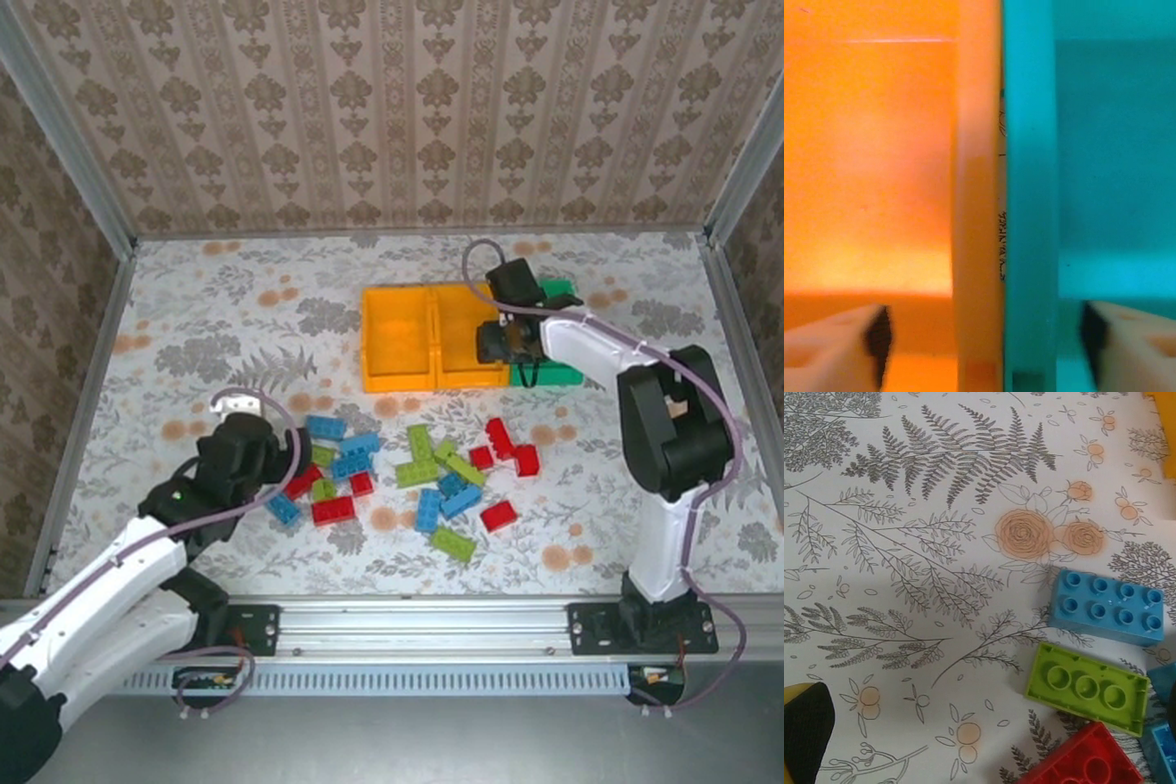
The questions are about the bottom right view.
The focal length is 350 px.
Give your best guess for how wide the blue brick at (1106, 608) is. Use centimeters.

My estimate is 3.4 cm.

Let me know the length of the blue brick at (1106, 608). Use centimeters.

It measures roughly 6.4 cm.

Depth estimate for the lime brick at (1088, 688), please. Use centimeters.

Depth: 19.1 cm.

